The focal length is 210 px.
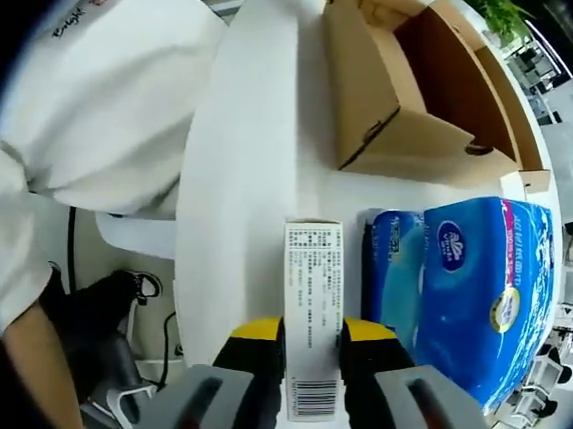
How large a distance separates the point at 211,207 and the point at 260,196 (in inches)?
1.57

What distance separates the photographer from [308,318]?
86 millimetres

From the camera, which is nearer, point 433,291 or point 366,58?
point 433,291

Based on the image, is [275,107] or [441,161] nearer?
[441,161]

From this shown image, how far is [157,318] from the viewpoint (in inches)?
31.21

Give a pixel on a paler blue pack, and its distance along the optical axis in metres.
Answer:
[394, 270], 0.120 metres

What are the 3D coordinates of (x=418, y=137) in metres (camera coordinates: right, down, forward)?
(0.076, -0.047, 0.101)

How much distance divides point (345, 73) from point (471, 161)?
0.421 ft

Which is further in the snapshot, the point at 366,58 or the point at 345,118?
the point at 345,118

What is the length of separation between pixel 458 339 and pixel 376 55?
16.0 cm

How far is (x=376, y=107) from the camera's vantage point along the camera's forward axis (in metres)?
0.103

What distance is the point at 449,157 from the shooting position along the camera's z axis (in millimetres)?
116

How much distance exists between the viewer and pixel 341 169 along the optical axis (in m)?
0.169

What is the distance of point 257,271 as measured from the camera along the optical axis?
0.505ft

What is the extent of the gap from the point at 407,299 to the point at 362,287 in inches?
2.04

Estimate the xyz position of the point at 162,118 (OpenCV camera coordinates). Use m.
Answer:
(-0.131, -0.100, 0.175)

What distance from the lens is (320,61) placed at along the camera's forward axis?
19.3 centimetres

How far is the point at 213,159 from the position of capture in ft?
0.538
